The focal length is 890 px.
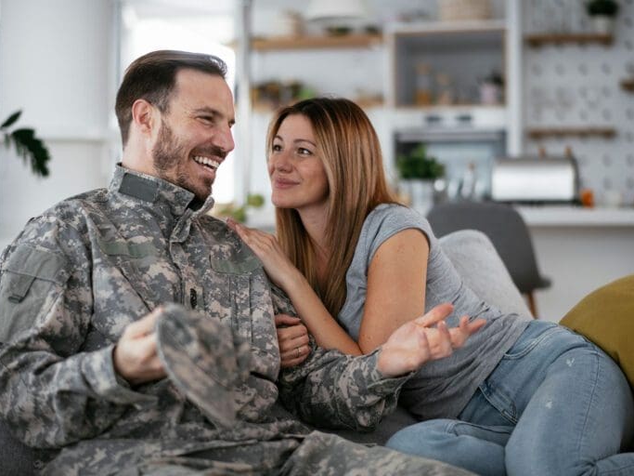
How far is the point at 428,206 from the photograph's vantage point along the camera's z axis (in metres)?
4.89

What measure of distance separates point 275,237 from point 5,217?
2.51 meters

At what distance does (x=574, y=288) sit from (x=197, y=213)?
3753 mm

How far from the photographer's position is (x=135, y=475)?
54.0 inches

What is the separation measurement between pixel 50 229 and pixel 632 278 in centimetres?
129

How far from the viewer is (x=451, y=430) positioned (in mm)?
1780

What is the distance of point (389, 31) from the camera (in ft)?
25.8

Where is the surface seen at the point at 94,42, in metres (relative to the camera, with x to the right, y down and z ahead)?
(-1.12, -0.98, 4.47)

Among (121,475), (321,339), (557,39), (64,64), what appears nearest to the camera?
(121,475)

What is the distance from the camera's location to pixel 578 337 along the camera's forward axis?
6.33ft

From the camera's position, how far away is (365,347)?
191cm

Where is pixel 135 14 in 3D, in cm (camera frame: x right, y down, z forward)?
(-179, -220, 877)

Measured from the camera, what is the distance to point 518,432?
1.72 m

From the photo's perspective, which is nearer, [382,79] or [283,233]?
[283,233]

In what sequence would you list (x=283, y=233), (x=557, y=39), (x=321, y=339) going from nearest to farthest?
1. (x=321, y=339)
2. (x=283, y=233)
3. (x=557, y=39)

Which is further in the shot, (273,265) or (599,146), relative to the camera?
(599,146)

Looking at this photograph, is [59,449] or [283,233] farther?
[283,233]

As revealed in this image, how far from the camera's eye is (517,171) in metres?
5.15

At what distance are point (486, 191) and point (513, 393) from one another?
19.9 ft

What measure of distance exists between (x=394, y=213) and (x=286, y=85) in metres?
6.49

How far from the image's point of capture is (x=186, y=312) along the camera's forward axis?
1215 millimetres

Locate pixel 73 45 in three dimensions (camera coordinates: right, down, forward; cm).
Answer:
(-119, -95, 437)

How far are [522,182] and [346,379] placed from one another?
11.9ft
